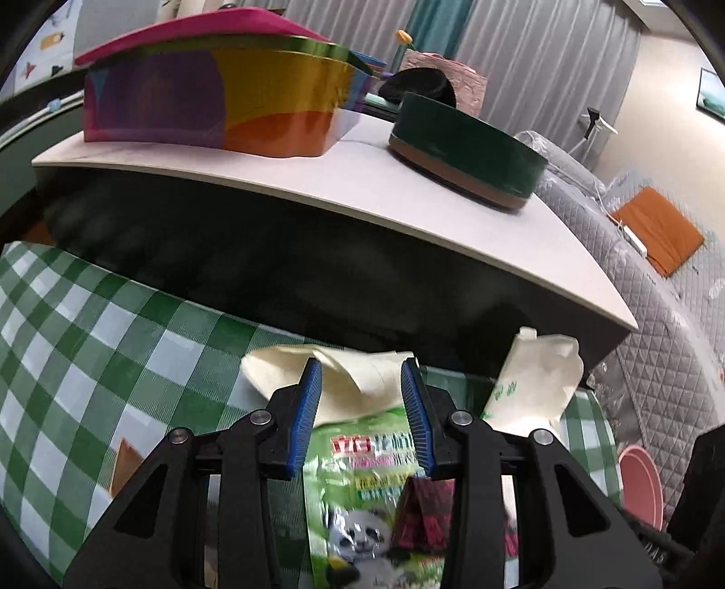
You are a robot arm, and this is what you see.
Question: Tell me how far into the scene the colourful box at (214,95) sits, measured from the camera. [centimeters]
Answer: 11.2 centimeters

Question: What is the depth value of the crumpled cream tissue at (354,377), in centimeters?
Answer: 12.1 centimeters

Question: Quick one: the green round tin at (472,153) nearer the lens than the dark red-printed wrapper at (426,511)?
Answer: No

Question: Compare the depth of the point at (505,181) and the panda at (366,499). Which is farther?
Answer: The point at (505,181)

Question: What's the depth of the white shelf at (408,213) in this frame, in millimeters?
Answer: 133 millimeters

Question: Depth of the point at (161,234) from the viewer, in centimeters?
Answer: 13.7 centimeters

